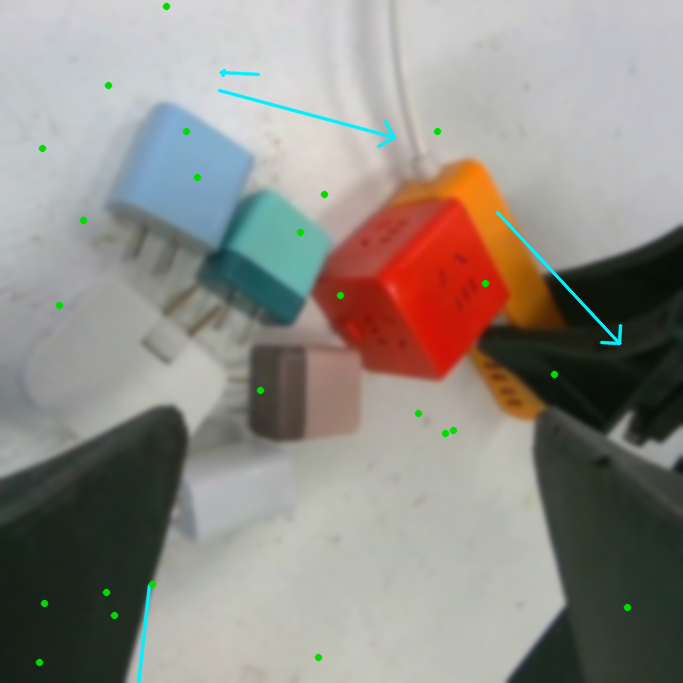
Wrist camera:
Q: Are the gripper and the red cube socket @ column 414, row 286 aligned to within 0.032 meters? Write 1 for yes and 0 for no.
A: 0
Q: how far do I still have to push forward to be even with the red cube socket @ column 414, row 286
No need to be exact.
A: Approx. 0.10 meters.
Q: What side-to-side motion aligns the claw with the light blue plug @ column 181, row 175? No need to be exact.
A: That's 0.07 meters left.
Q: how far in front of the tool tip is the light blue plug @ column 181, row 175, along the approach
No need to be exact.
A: Looks like 0.11 meters.
